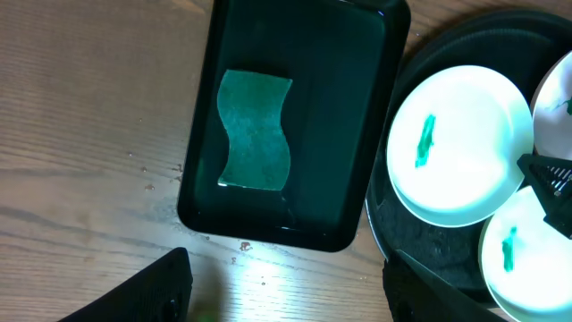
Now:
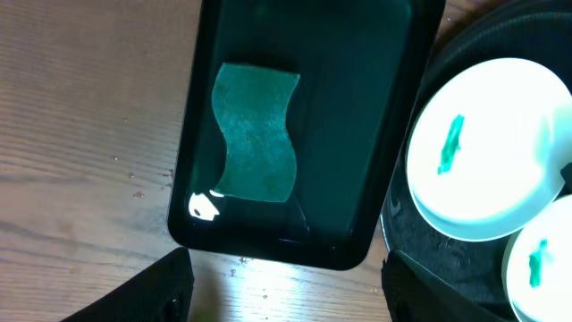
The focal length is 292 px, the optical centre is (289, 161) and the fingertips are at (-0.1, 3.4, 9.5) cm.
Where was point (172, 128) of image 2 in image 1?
[181, 128]
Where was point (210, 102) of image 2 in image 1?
[215, 103]
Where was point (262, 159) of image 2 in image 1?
[260, 152]
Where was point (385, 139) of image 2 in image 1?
[367, 136]
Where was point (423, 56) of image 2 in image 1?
[395, 65]
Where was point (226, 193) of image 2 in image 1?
[229, 182]
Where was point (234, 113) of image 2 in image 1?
[236, 111]
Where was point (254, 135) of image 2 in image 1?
[254, 130]
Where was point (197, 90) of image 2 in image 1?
[205, 93]
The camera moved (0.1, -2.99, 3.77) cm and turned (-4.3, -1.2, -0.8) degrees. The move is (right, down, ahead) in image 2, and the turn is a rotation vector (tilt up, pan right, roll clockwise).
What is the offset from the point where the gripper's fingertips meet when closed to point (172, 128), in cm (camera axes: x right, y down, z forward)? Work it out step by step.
Same point in image 1: (181, 128)
Lens distortion: small
Corrected for the turn = (181, 128) rotated by (4.3, 1.2, 0.8) degrees = (187, 104)
Shift in y = 104 - 128 = -24 px
Pixels from centre = 104 - 161 = -57 px
Depth = (focal length * move down - pixels from centre * move ahead) / shift = (292 * (-2.99) - (-57) * 3.77) / (-24) = (-873.08 - (-214.89)) / (-24) = -658.19 / (-24) = 27.4 cm
Right of the camera = (x - centre x) * depth / focal length = (172 - 289) * 27.4 / 292 = -11.0 cm
Down from the camera = (y - centre y) * depth / focal length = (128 - 161) * 27.4 / 292 = -3.1 cm
From the fingertips = (right, down, depth) - fingertips = (-11.0, -3.1, 27.4) - (-0.1, 3.4, 9.5) = (-10.9, -6.5, 17.9) cm
Between the fingers? no
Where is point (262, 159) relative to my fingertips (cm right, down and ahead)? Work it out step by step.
Same point in image 1: (260, 152)
Lens distortion: small
Corrected for the turn = (260, 152) rotated by (4.3, 1.2, 0.8) degrees = (266, 130)
Shift in y = 130 - 159 = -29 px
Pixels from centre = 130 - 161 = -31 px
Depth = (focal length * move down - pixels from centre * move ahead) / shift = (292 * (-2.99) - (-31) * 3.77) / (-29) = (-873.08 - (-116.87)) / (-29) = -756.21 / (-29) = 26.1 cm
Right of the camera = (x - centre x) * depth / focal length = (262 - 289) * 26.1 / 292 = -2.4 cm
Down from the camera = (y - centre y) * depth / focal length = (159 - 161) * 26.1 / 292 = -0.2 cm
From the fingertips = (right, down, depth) - fingertips = (-2.4, -0.2, 26.1) - (-0.1, 3.4, 9.5) = (-2.3, -3.6, 16.6) cm
Between the fingers? no
